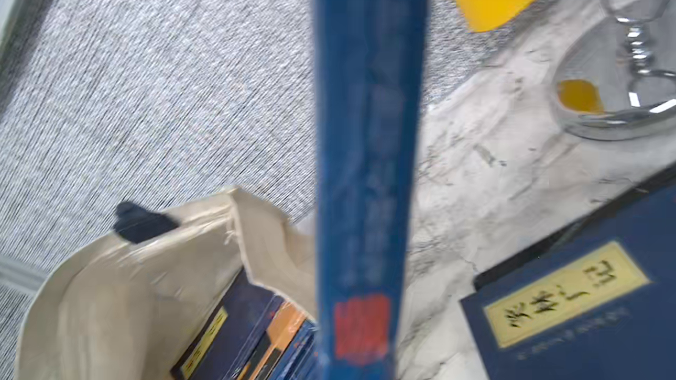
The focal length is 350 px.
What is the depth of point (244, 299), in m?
0.46
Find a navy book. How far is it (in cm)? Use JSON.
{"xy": [669, 333], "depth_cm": 17.5}
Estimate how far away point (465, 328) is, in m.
0.32
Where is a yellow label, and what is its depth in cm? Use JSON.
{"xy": [603, 275], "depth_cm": 20.9}
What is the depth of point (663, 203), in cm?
20.7
